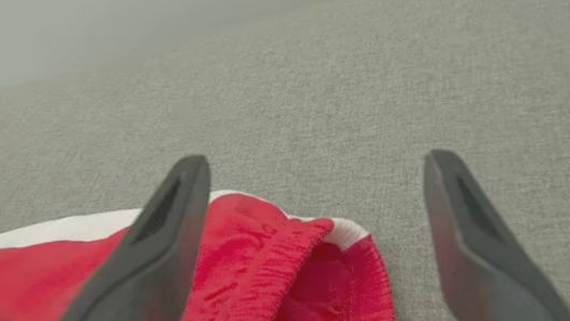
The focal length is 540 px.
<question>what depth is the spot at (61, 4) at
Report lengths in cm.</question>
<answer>Relative to the camera, the spot at (61, 4) sits at a depth of 72.2 centimeters.</answer>
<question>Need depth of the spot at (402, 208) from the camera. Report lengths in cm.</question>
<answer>Relative to the camera, the spot at (402, 208) sits at a depth of 21.7 centimeters.</answer>
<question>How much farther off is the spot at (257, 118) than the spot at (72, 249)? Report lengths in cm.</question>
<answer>From the viewpoint, the spot at (257, 118) is farther than the spot at (72, 249) by approximately 5.4 centimeters.</answer>
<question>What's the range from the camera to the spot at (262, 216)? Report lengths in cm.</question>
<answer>The estimated depth of the spot at (262, 216) from the camera is 19.6 centimeters.</answer>
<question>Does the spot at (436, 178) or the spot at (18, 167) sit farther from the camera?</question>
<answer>Of the spot at (436, 178) and the spot at (18, 167), the more distant from the viewpoint is the spot at (18, 167).</answer>
